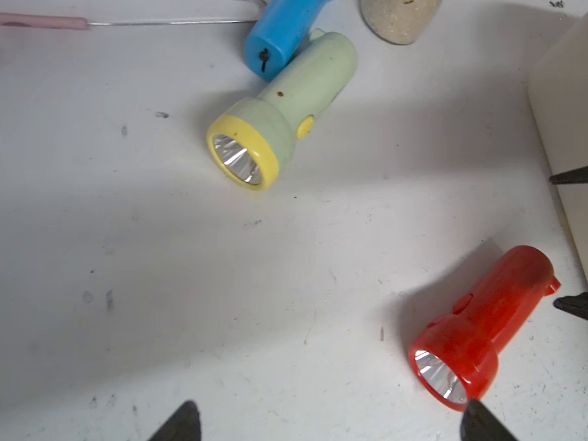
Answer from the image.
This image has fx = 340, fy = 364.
In this image, is the red flashlight at (453, 355) less than 20 cm from the tips of the fingers?
1. No
2. Yes
Answer: 2.
how far left or right do the fingers have to go to be in line with the pale green flashlight at (252, 138)
1. right 4 cm
2. left 4 cm
Answer: 2.
in gripper-cam coordinates, is the pale green flashlight at (252, 138) an up move or a down move?
1. up
2. down
Answer: 1.
